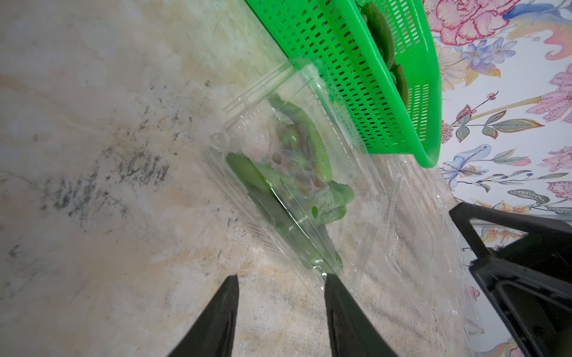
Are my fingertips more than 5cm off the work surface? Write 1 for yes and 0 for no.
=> 1
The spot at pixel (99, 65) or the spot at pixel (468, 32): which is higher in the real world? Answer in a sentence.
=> It's the spot at pixel (468, 32).
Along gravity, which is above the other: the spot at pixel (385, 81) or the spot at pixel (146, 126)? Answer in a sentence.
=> The spot at pixel (385, 81) is higher.
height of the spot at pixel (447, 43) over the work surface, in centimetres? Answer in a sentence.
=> Its height is 10.5cm.
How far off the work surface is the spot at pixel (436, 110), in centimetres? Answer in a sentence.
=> Its height is 9.5cm.
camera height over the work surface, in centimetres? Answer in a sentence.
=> It's 16.4cm up.
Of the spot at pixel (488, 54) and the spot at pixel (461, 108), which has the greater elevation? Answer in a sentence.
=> It's the spot at pixel (488, 54).
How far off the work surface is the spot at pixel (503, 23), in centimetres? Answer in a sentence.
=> Its height is 18.2cm.
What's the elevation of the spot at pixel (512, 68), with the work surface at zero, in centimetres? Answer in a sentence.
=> It's 18.4cm up.
